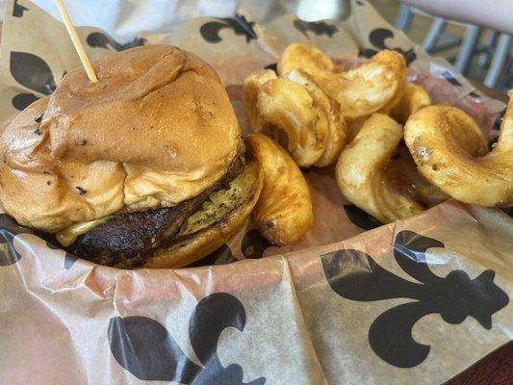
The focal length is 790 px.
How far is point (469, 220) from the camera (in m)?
0.381
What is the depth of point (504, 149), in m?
0.395
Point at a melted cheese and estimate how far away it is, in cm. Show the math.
Pixel: (77, 231)
Endpoints: (57, 240), (110, 217)
Apparent size = √((110 - 57)² + (240 - 217)²) = 58 px
Actual size ≈ 2.6 cm
Distance = focal length × actual size / apparent size = 790 × 2.6 / 58 = 35.4 cm
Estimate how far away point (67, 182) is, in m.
0.350
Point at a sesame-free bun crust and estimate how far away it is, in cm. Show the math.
Pixel: (214, 221)
Endpoints: (148, 268), (263, 175)
Apparent size = √((263 - 148)² + (268 - 175)²) = 148 px
Actual size ≈ 7.1 cm
Distance = focal length × actual size / apparent size = 790 × 7.1 / 148 = 37.9 cm
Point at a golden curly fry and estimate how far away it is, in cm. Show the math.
Pixel: (352, 82)
Endpoints: (278, 61), (401, 91)
Apparent size = √((401 - 278)² + (91 - 61)²) = 127 px
Actual size ≈ 7.1 cm
Distance = focal length × actual size / apparent size = 790 × 7.1 / 127 = 44.2 cm
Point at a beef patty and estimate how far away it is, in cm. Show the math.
Pixel: (142, 230)
Endpoints: (81, 257), (243, 166)
Apparent size = √((243 - 81)² + (257 - 166)²) = 186 px
Actual size ≈ 8.4 cm
Distance = focal length × actual size / apparent size = 790 × 8.4 / 186 = 35.7 cm
